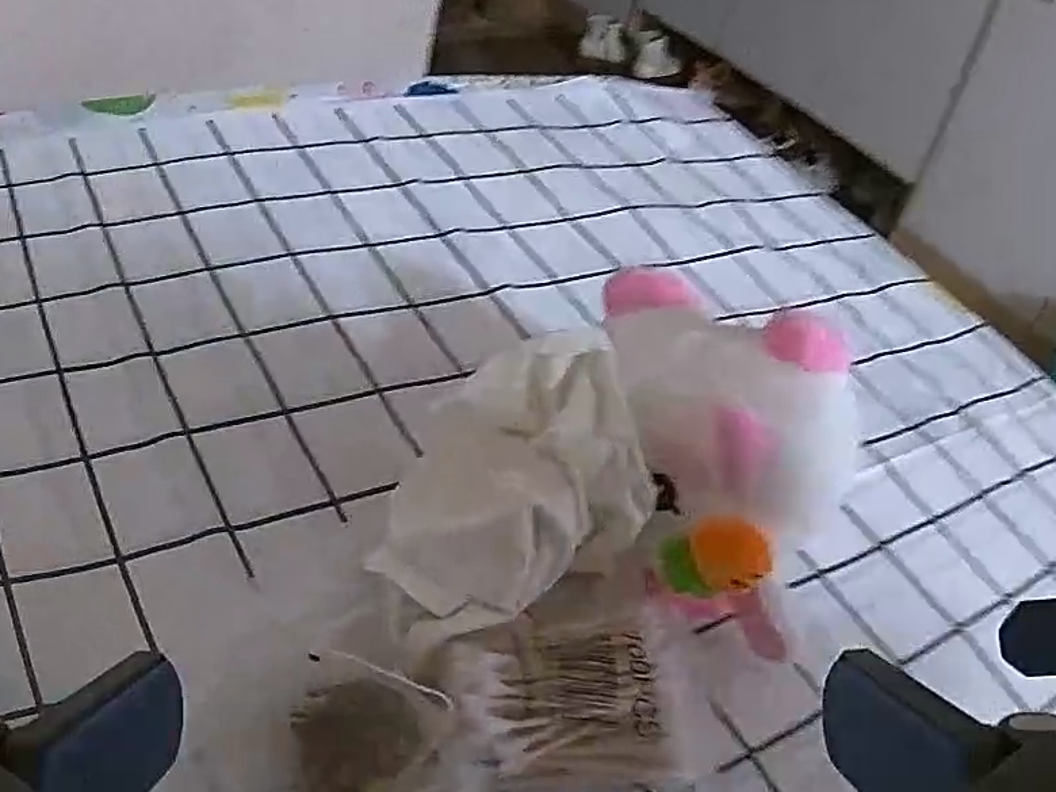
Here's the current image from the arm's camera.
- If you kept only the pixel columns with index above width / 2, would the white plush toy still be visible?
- yes
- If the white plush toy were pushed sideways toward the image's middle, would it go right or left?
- left
